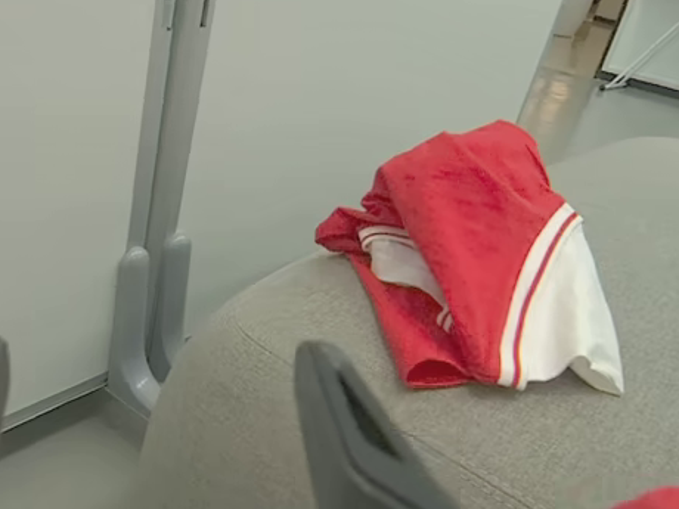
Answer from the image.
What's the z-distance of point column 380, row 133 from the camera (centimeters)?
111.6
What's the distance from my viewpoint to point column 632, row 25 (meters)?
4.337
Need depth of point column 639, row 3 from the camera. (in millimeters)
4288
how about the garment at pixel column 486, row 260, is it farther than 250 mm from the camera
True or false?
true
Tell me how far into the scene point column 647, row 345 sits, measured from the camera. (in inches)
20.6
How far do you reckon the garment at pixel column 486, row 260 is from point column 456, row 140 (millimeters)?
88
